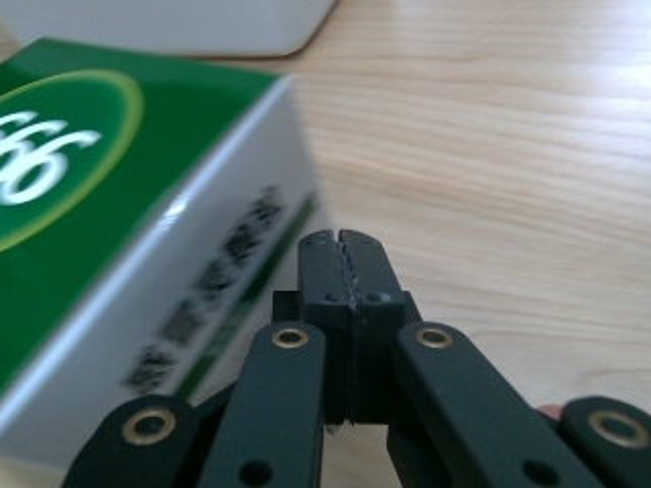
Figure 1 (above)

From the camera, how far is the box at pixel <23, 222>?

7.2 cm.

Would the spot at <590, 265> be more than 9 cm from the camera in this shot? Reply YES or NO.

YES.

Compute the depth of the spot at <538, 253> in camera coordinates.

13.4 cm.

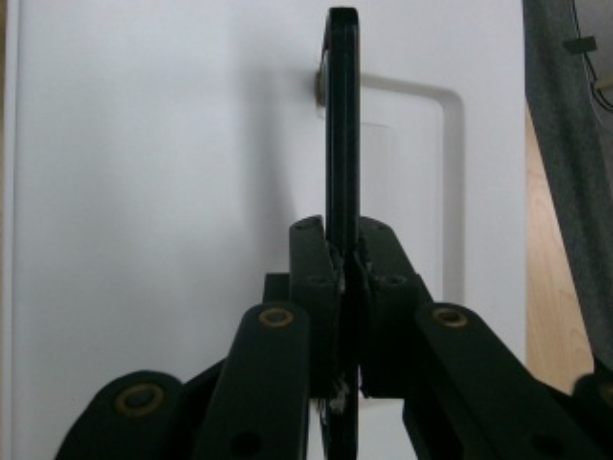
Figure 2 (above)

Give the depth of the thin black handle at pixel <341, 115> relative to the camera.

9.2 cm.

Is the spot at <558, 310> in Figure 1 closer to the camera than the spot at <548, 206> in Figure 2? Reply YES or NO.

YES.

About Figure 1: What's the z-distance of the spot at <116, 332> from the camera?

6.7 cm.

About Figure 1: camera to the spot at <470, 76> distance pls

18.7 cm.

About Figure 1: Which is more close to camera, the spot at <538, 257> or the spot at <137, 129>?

The spot at <137, 129>.

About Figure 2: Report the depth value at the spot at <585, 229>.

127.2 cm.

